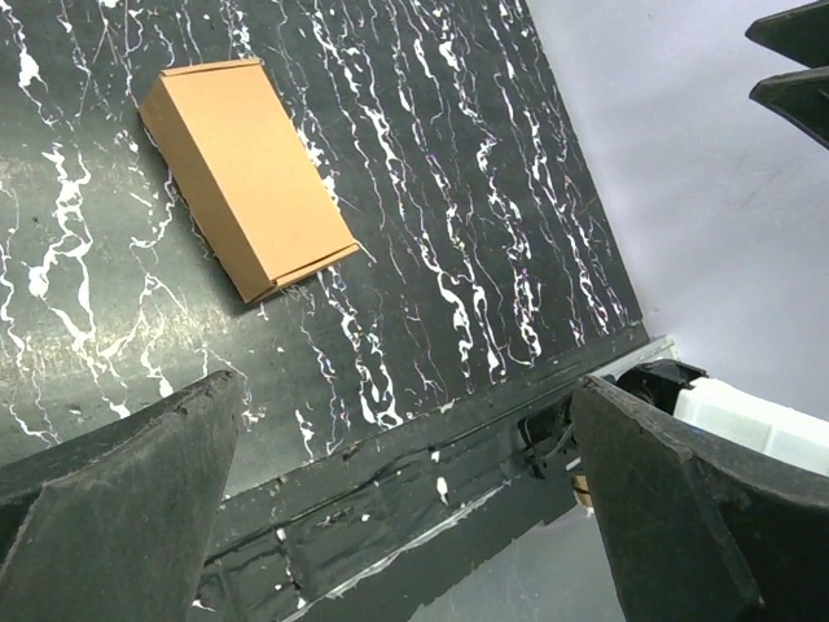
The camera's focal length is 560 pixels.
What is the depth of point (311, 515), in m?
0.454
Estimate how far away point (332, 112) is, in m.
0.576
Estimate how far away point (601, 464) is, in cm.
12.7
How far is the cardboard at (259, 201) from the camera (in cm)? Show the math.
Physical size ≈ 18.3 cm
Endpoints: (188, 68), (300, 278)
Size in pixels = sqrt((300 - 188)^2 + (278 - 68)^2) = 238 px
Depth = focal length * physical size / size in pixels = 560 * 18.3 / 238 = 43.1 cm
